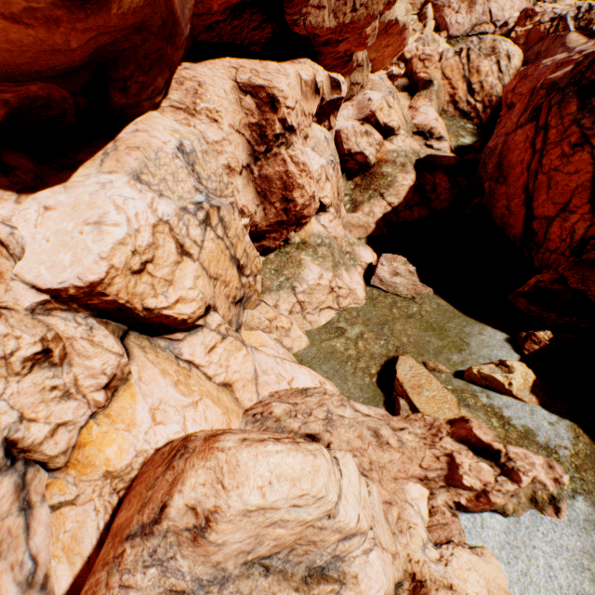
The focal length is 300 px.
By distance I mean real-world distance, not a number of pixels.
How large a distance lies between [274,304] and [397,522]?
971 centimetres

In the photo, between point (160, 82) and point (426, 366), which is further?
point (426, 366)

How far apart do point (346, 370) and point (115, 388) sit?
30.4 ft

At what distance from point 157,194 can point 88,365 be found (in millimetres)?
4472

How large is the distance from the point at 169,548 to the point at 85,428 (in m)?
3.54

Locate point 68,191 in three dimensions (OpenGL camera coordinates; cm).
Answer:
(-558, 257, -725)

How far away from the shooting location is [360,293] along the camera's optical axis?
55.2 ft

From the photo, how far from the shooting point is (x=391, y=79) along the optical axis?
3716 centimetres

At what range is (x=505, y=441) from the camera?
1035 centimetres

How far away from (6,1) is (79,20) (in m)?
1.11

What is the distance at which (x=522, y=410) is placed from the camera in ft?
36.3

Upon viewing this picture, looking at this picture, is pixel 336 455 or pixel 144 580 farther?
pixel 336 455

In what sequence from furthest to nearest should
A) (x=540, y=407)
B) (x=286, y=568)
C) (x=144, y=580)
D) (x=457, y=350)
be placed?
(x=457, y=350) > (x=540, y=407) > (x=286, y=568) > (x=144, y=580)

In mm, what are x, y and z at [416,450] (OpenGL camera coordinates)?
(3558, -4590, -8930)

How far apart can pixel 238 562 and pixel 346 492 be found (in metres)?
2.12

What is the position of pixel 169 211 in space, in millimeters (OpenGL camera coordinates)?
(-3310, 2227, -7703)

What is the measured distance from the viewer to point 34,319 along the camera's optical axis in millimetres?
5965

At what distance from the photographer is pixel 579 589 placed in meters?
7.40

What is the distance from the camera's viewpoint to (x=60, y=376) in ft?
20.3

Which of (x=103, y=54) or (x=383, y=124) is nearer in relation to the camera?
(x=103, y=54)

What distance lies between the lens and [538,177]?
53.7ft

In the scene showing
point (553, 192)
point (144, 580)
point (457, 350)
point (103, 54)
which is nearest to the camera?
point (144, 580)

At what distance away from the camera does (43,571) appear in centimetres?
551
